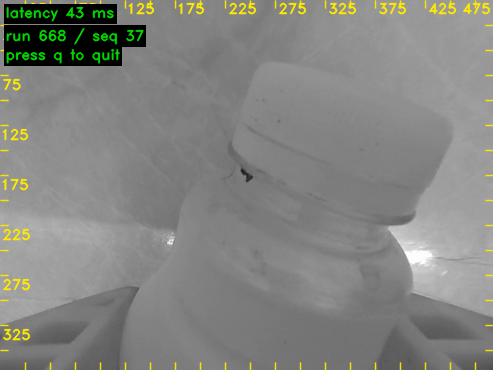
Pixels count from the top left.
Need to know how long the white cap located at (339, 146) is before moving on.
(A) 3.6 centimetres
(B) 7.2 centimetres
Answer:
B
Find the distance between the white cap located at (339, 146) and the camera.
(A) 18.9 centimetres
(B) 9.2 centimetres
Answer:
B
